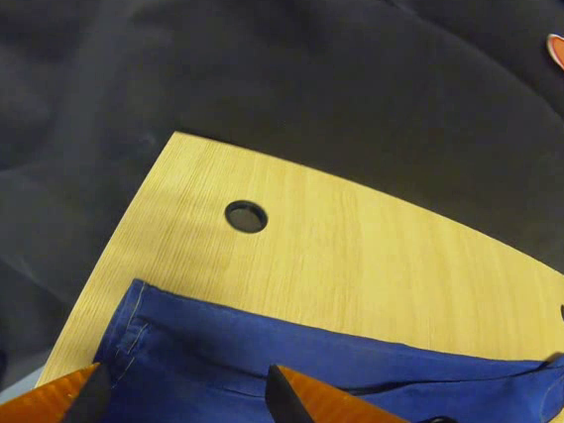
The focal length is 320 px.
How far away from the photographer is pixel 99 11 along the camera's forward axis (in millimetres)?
288

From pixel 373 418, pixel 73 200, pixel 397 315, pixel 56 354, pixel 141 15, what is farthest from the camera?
pixel 73 200

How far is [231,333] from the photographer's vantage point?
1.019 ft

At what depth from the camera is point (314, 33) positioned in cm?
34.6

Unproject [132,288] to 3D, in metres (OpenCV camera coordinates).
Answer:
(-0.158, 0.095, 0.303)

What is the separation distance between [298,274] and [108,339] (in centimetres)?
24.9

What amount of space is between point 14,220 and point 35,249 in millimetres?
102

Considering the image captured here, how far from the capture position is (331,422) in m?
0.088

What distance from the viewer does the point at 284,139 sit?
523 mm

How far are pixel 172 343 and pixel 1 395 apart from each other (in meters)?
0.905

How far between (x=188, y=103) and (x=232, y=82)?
88 millimetres

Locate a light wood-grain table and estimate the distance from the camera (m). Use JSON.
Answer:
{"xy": [349, 250], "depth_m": 0.474}

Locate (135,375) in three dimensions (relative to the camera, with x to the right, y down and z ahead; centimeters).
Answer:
(-12.9, 17.9, 23.9)

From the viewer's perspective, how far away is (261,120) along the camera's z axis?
49.3 cm

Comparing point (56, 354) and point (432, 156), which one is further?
point (432, 156)

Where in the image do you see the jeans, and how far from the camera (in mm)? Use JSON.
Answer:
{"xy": [250, 389], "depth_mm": 270}

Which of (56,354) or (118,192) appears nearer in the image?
(56,354)

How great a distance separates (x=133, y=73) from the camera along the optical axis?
1.326 ft

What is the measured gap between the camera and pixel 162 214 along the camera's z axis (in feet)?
1.318
